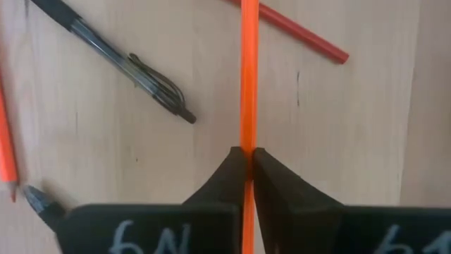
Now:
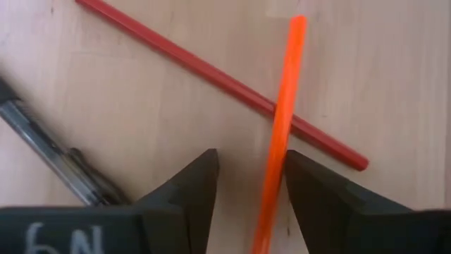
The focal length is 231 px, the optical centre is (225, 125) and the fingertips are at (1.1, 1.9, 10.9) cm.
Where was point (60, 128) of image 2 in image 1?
[116, 38]
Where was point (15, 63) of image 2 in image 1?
out of view
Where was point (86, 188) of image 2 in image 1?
[148, 81]
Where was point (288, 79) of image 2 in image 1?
out of view
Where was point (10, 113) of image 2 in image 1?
[81, 29]
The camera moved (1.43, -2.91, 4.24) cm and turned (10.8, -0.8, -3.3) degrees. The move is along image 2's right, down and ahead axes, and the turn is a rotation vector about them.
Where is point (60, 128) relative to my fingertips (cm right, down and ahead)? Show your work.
Same point in image 1: (116, 38)
Lens distortion: small
Corrected for the turn = (116, 38) rotated by (-10.8, 0.8, 3.3) degrees = (129, 80)
Disparity in x = 129 − 60 = 69 px
Pixels from centre = 129 − 225 = -96 px
Depth = (focal length × move right − pixels from centre × move ahead) ÷ disparity = (231 × 1.43 − (-96) × 4.24) ÷ 69 = (330.33 − (-407.04)) ÷ 69 = 737.37 ÷ 69 = 10.7 cm
Right of the camera ≈ -7.8 cm
Down from the camera ≈ 0.1 cm
Offset = (right, down, depth) − fingertips = (-7.8, 0.1, 10.7) − (1.1, 1.9, 10.9) = (-8.9, -1.8, -0.2) cm
Between the fingers? no
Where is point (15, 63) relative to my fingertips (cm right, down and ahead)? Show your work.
Same point in image 1: out of view, so can't triangulate
Estimated depth ≈ 10.5 cm
Right of the camera = (x − centre x) × depth ÷ focal length = (15 − 225) × 10.5 ÷ 231 = -9.5 cm
Down from the camera = (y − centre y) × depth ÷ focal length = (63 − 125) × 10.5 ÷ 231 = -2.8 cm
Offset = (right, down, depth) − fingertips = (-9.5, -2.8, 10.5) − (1.1, 1.9, 10.9) = (-10.6, -4.7, -0.4) cm
Between the fingers? no
